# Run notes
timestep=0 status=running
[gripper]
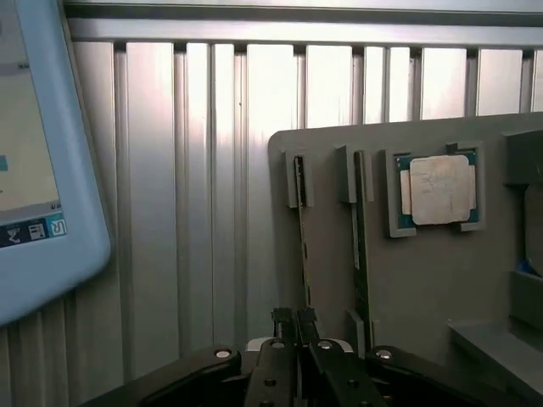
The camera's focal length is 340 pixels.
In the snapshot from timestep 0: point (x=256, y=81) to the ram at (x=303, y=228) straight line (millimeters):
104
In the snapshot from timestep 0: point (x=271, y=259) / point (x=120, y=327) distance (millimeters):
115
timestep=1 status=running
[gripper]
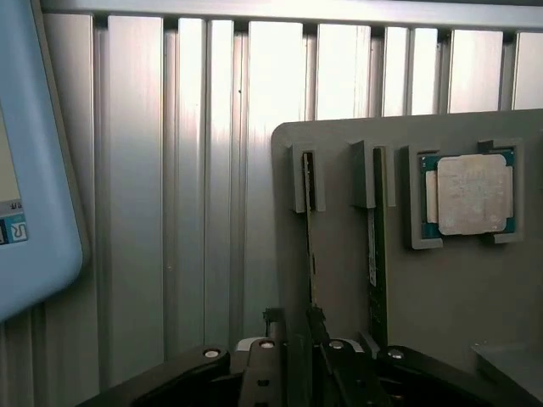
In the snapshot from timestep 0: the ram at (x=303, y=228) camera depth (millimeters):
219
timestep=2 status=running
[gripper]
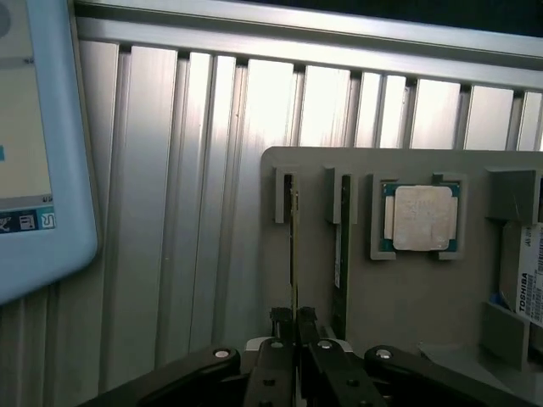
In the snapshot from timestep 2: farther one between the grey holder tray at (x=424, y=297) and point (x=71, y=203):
grey holder tray at (x=424, y=297)
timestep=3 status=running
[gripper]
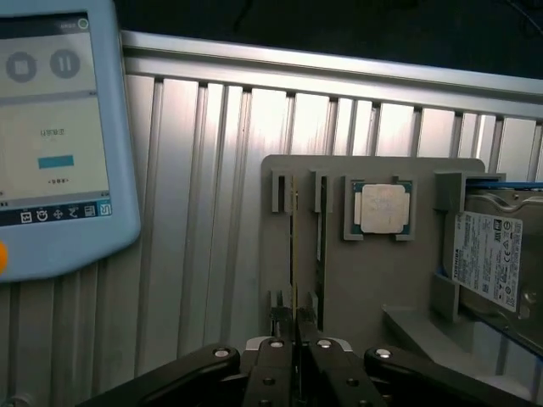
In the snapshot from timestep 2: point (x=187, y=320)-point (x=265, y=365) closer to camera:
point (x=265, y=365)
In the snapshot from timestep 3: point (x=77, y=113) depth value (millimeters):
268
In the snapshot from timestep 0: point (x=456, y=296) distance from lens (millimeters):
232
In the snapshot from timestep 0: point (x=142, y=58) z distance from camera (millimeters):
221
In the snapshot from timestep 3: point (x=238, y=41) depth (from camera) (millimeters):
1069
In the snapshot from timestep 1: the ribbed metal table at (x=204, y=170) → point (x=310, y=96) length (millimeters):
76
